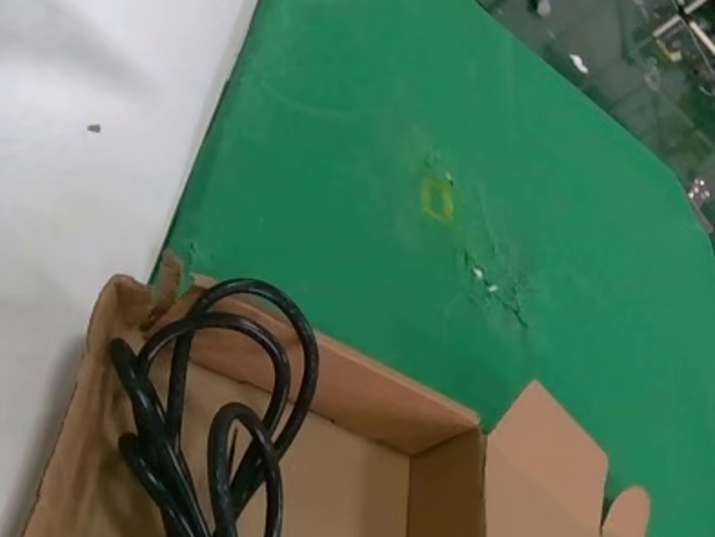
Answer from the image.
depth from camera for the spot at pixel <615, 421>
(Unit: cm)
Estimated at 56.1 centimeters.
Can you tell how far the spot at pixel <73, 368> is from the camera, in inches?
Somewhere near 12.1 inches.
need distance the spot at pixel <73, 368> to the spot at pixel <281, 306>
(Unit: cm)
About 9.7 centimeters, straight-line.
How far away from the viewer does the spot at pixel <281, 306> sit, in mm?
Roughly 311 millimeters.
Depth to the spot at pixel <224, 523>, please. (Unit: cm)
24.4 centimeters.
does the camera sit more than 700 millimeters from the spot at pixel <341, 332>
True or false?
false
